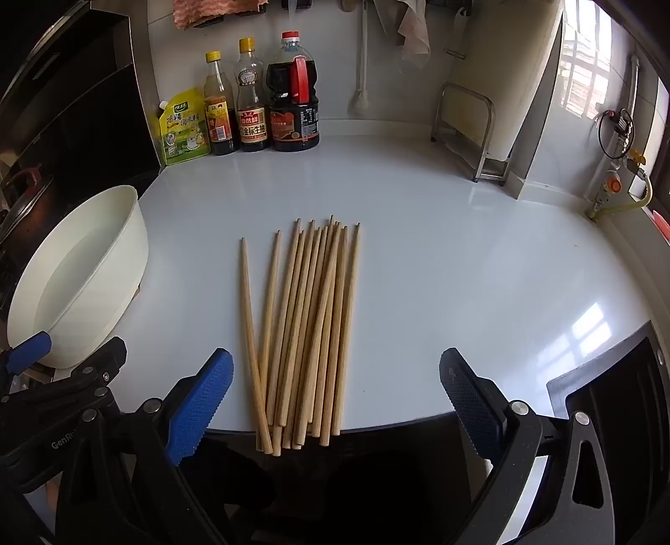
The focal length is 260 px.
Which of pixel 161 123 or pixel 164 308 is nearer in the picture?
pixel 164 308

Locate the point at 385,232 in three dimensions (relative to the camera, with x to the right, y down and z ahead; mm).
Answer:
(59, -66, 307)

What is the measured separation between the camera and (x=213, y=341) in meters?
0.214

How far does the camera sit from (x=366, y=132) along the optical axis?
0.530 meters

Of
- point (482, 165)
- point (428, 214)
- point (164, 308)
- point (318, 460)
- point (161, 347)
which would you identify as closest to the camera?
point (318, 460)

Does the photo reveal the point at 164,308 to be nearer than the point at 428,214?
Yes

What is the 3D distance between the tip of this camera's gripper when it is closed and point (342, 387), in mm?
73

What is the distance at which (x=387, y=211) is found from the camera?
1.101ft

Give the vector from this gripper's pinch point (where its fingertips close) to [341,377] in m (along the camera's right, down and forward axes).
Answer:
(0.002, 0.035, 0.065)

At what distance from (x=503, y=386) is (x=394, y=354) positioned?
11.1cm

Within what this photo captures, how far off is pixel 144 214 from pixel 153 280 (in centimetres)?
19.7

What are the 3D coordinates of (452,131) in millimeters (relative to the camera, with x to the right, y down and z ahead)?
(297, -395, 522)

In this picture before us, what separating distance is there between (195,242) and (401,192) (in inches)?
12.06

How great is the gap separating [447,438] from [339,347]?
0.123 metres

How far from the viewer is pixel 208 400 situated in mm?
83

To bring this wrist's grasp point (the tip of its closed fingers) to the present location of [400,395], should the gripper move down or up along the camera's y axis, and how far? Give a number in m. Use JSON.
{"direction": "down", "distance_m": 0.050}

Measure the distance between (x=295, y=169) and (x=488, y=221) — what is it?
0.331m

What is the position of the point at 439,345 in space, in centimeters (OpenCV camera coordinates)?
(9.2, 5.3, 21.5)

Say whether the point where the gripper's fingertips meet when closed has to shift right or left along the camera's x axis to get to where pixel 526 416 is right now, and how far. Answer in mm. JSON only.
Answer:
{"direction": "right", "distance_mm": 60}

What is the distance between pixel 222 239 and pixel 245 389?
19.5 cm

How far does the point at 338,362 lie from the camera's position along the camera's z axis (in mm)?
202

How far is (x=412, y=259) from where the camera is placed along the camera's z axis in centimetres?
28.0

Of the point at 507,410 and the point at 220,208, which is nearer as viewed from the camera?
the point at 507,410

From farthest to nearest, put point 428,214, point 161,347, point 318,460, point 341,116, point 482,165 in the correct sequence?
point 341,116
point 482,165
point 428,214
point 161,347
point 318,460

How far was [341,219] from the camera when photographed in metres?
0.322

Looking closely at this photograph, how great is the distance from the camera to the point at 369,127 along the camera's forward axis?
52.1 cm

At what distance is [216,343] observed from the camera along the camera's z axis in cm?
21.3
